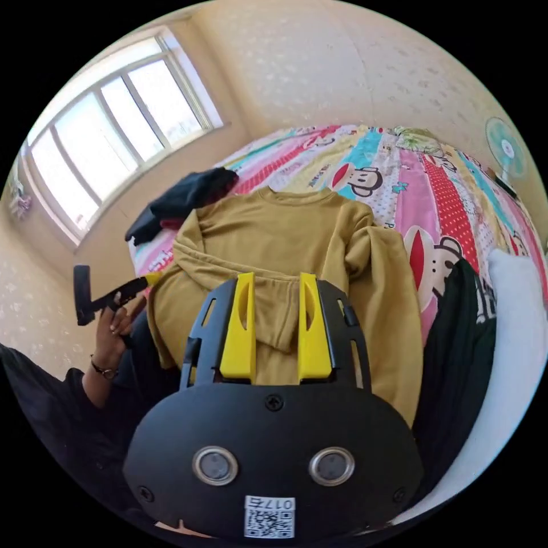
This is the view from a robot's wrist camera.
Please compute the straight-line distance between the long sleeve @ (285, 240) and the spot at pixel (138, 348). Answer in cm.
It comes to 47.3 cm.
I'd like the distance from the camera to the long sleeve @ (285, 240). Answer in cm.
The depth is 34.0 cm.
Estimate the camera's range to the spot at pixel (307, 266). Answer in cm.
About 28.9 cm.
Say the depth of the spot at pixel (324, 159). Answer in cm.
It's 54.9 cm away.
Please tell me the depth of the spot at pixel (162, 183) as seen from the camera. Answer in cm.
Maybe 110.5 cm.
So is the spot at pixel (341, 185) further from the camera than 20 cm, would you say?
yep
When you look at this photo, can you tell me which of the two, the spot at pixel (192, 145) or the spot at pixel (138, 348), is positioned farther away from the camera that took it?
Farther: the spot at pixel (192, 145)
